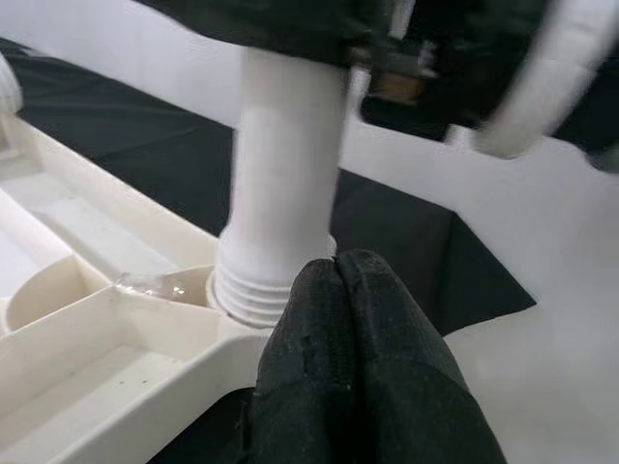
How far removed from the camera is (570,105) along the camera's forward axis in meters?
0.09

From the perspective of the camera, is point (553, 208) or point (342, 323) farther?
point (553, 208)

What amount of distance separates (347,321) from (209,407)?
0.395 feet

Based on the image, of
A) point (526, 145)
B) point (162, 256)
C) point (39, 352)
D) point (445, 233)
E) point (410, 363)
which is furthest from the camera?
point (445, 233)

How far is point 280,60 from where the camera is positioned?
116 millimetres

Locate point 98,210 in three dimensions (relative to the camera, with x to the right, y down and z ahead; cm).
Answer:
(-15.5, -1.5, 28.3)

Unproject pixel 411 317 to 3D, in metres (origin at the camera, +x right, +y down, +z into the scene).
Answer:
(0.017, 0.015, 0.067)

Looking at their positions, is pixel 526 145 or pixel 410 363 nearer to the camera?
pixel 410 363

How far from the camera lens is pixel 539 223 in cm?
31.4

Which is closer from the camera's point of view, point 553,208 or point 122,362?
point 122,362

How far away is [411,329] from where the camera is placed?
0.212 ft

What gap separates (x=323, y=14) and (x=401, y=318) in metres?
0.07

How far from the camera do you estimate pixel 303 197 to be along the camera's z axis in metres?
0.14

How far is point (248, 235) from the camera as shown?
0.15 meters

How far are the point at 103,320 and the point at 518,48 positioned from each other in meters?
0.18

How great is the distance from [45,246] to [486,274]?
32.5 cm

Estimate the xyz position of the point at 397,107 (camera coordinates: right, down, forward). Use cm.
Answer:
(2.2, -3.1, 10.0)

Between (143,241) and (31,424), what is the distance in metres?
0.13

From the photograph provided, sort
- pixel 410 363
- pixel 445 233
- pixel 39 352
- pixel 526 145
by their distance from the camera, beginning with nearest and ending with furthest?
pixel 410 363 < pixel 526 145 < pixel 39 352 < pixel 445 233

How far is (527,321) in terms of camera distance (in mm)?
354

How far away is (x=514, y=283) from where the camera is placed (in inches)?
13.49

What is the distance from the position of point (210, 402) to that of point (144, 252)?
0.412 ft

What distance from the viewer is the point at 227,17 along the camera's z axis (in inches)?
3.64
